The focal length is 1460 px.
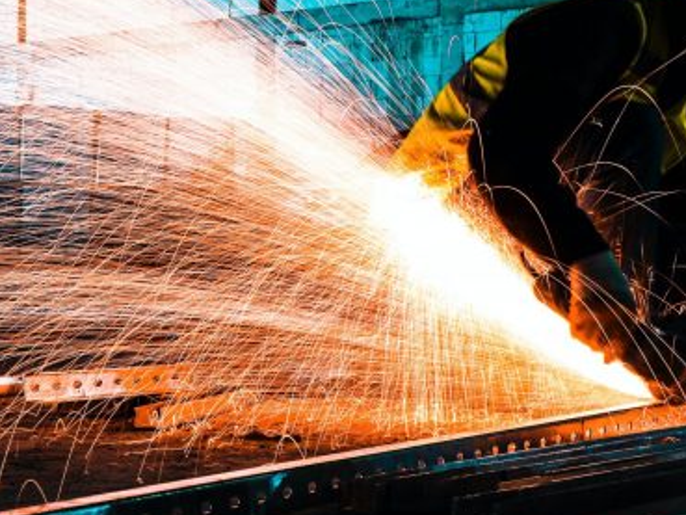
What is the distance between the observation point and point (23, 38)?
14.4 meters

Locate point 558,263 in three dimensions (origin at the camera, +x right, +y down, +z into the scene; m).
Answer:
(0.63, 0.02, 4.37)

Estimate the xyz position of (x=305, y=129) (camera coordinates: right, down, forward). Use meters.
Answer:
(-0.24, -0.84, 9.57)

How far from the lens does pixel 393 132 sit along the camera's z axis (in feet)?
30.6

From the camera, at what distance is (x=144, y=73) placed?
13.3 meters

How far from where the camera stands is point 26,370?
786 cm

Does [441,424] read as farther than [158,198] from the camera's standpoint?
No

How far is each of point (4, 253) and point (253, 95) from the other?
249cm

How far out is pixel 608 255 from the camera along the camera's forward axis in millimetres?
4225

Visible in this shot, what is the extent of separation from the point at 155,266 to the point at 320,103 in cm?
267

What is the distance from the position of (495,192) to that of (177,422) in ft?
6.13

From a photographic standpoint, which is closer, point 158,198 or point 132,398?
point 132,398

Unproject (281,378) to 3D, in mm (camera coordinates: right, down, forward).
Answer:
(-298, 587, 7111)

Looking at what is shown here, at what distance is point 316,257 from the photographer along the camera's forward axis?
22.7 ft

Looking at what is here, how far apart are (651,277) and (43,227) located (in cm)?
876

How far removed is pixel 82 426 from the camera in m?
5.78

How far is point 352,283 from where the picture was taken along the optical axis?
6753 millimetres

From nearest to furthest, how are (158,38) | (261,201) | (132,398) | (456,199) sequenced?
1. (456,199)
2. (132,398)
3. (261,201)
4. (158,38)

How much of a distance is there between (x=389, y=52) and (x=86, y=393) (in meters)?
6.08

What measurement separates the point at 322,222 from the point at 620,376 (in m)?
2.02

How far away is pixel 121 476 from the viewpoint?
4712 millimetres

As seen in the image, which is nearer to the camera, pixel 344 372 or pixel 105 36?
pixel 344 372

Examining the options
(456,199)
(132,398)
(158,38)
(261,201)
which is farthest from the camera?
(158,38)
